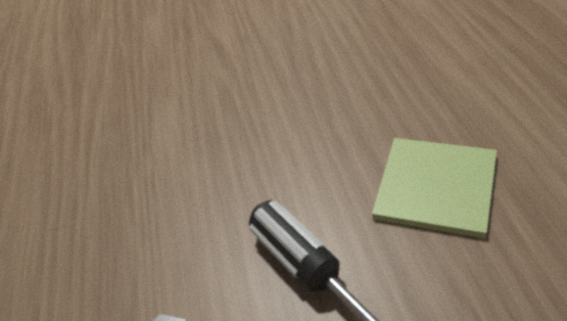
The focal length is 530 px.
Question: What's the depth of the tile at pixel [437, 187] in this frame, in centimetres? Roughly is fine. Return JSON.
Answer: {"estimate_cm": 24}

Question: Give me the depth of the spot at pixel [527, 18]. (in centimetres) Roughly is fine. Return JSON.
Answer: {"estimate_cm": 31}

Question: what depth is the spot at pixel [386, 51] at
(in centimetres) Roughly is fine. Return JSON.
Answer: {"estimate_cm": 32}

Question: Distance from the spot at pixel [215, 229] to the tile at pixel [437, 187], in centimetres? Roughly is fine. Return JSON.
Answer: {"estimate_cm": 10}

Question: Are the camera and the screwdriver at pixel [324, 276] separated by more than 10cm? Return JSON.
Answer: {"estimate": true}

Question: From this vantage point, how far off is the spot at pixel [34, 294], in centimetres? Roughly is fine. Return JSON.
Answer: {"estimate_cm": 24}

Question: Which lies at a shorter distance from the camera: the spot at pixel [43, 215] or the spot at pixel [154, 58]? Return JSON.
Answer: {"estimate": "spot at pixel [43, 215]"}

